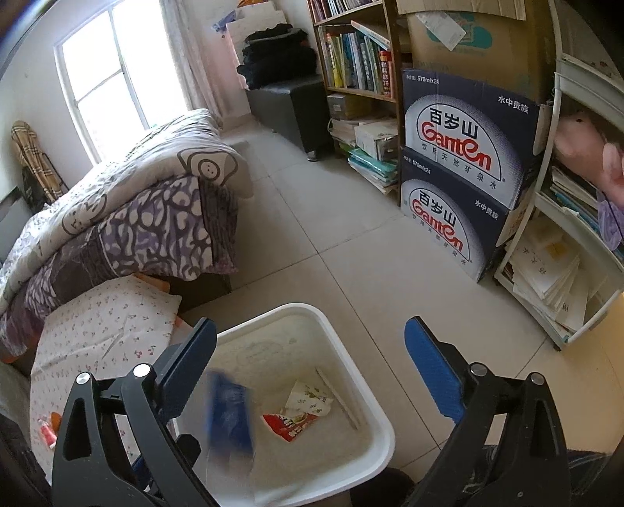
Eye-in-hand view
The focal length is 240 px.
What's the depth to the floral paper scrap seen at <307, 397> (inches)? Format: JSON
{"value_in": 14.8}
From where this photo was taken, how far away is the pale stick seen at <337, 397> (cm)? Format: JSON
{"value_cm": 38.0}
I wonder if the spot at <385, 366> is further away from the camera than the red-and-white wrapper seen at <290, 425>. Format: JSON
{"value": true}
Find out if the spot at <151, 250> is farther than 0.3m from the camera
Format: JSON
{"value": true}
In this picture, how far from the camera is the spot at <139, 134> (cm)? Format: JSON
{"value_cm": 172.1}
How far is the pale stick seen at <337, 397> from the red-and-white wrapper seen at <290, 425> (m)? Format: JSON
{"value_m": 0.100}
